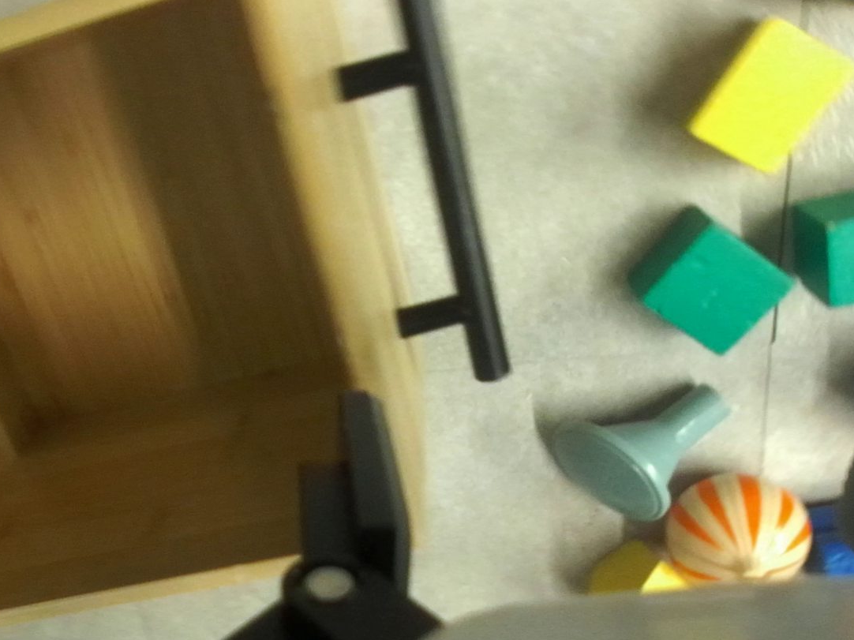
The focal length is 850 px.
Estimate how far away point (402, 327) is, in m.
0.273
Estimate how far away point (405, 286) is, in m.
0.350
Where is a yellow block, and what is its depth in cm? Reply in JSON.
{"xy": [771, 97], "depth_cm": 27.0}
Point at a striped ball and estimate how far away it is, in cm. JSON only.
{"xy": [739, 525], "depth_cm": 34.0}
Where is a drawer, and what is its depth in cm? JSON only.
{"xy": [346, 273], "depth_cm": 20.4}
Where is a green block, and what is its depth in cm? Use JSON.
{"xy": [710, 280], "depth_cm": 30.7}
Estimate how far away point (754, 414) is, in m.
0.357
